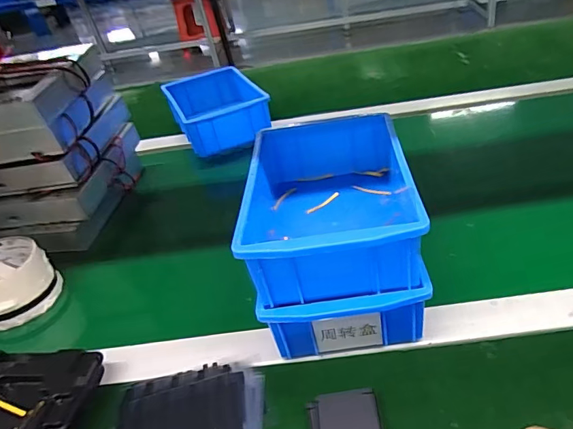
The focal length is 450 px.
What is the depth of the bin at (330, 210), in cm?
39.2
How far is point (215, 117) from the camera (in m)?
0.706
